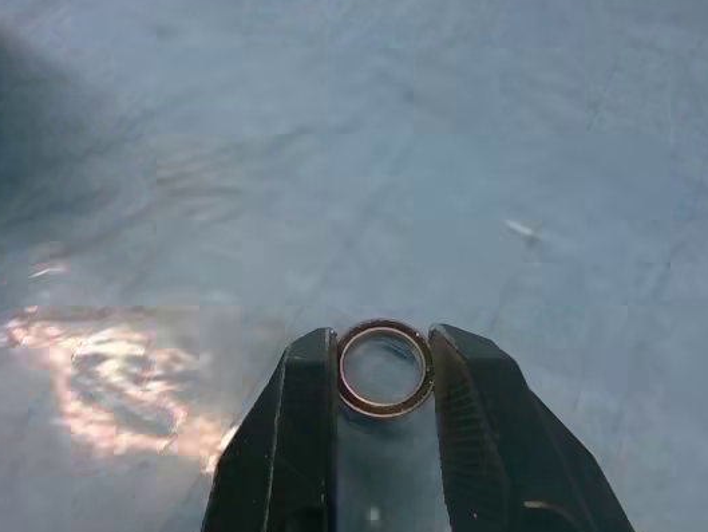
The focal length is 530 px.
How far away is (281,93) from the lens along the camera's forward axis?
6.21 inches

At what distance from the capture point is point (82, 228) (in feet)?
0.424

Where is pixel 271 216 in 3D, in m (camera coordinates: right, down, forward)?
(-0.022, -0.013, 0.138)

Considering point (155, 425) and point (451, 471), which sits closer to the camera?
point (451, 471)

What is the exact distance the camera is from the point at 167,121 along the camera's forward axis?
0.482 feet

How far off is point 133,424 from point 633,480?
107mm

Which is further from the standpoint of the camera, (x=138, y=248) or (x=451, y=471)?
(x=138, y=248)

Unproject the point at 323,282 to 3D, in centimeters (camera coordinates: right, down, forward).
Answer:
(-0.8, 0.4, 12.9)

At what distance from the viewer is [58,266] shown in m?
0.123

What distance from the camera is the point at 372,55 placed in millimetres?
170

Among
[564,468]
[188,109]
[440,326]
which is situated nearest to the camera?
[564,468]

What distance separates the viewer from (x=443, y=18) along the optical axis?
182 millimetres

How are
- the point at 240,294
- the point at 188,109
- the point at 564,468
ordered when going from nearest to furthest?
1. the point at 564,468
2. the point at 240,294
3. the point at 188,109

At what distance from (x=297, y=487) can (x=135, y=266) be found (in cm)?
8.3

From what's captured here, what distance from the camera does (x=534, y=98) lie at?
0.556 feet

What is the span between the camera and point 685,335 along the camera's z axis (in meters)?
0.135

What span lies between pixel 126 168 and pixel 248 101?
0.040 meters

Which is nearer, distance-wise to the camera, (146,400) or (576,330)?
(146,400)

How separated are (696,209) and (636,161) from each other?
0.021m

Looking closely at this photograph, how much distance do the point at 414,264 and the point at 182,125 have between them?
75 mm

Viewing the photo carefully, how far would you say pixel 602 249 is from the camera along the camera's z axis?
0.475 feet

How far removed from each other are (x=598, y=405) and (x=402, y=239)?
0.197 ft

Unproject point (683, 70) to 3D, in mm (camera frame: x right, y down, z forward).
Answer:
(109, -65, 185)
